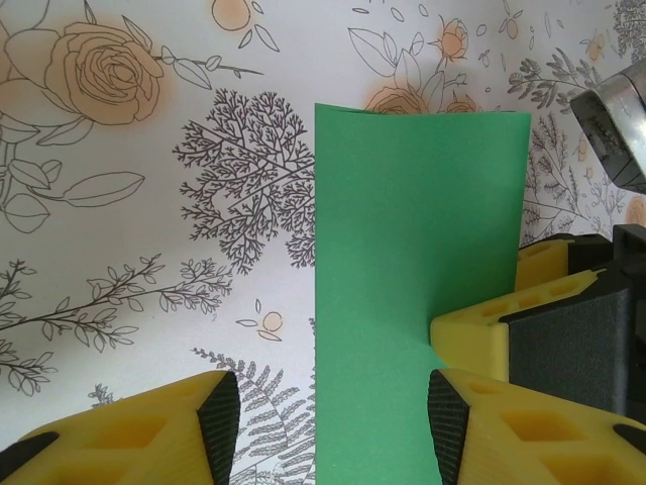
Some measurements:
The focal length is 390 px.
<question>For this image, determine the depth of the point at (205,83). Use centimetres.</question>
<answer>12.0 cm</answer>
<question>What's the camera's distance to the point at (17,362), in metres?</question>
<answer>0.101 m</answer>
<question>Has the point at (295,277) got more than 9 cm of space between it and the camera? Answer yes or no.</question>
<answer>yes</answer>
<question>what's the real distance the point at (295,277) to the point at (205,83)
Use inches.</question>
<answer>2.8 in</answer>
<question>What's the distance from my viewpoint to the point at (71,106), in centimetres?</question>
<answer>10.2 cm</answer>
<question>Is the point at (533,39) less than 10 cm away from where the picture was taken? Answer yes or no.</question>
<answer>no</answer>
